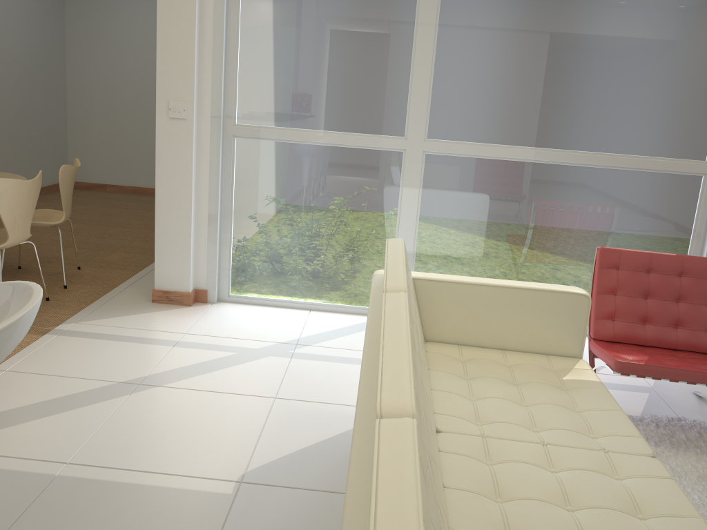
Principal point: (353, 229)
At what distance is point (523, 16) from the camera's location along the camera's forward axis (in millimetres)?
3909

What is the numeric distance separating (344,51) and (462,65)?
779 millimetres

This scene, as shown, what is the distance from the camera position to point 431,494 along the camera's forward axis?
3.75 feet

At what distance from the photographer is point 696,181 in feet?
13.3

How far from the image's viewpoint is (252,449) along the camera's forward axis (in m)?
2.62

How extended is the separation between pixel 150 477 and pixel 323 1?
2.98 m

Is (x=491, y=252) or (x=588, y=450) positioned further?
(x=491, y=252)

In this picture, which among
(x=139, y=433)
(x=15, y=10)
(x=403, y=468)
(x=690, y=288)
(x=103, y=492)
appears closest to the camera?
(x=403, y=468)

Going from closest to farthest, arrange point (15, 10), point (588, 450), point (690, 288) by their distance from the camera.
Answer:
point (588, 450)
point (690, 288)
point (15, 10)

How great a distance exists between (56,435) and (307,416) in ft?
3.59

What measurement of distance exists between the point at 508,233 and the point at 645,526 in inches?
105

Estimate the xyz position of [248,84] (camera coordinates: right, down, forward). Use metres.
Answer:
(-0.70, -0.97, 4.11)

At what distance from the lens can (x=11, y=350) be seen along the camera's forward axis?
1.31m

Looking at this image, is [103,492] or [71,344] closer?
[103,492]

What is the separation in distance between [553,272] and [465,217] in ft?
2.39

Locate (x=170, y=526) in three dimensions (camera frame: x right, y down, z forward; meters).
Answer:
(-0.63, 1.03, 2.12)

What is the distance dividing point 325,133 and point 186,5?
1189 millimetres

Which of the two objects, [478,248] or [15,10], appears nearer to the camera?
[478,248]

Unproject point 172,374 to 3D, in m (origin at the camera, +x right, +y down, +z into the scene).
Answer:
(-0.96, 0.77, 3.25)

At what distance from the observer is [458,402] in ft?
7.29

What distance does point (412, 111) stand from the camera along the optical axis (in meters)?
4.06

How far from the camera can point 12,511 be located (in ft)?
7.01

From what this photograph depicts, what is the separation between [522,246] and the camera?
4208 mm
